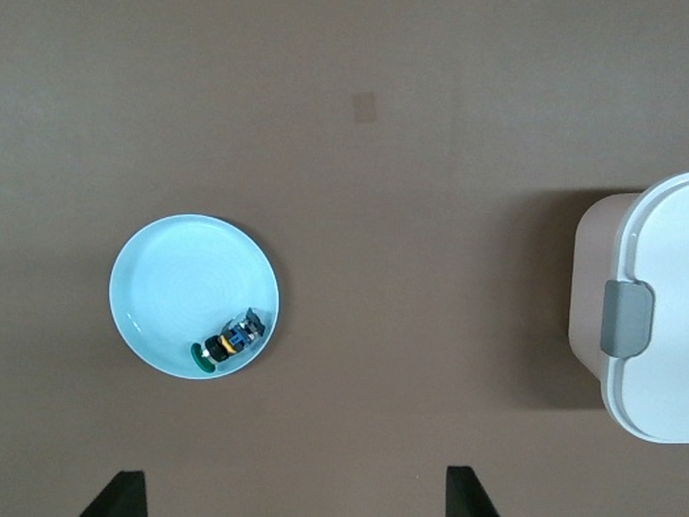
At what distance from the camera does pixel 630,59 appear? Answer: 53.3cm
Determine the distance from pixel 272,294 to pixel 303,107. Answer: 19.8cm
Depth of pixel 567,369 from the viewer? Answer: 58.5cm
What is the direct line distance between pixel 310,468 and pixel 525,80? Answer: 49.3cm
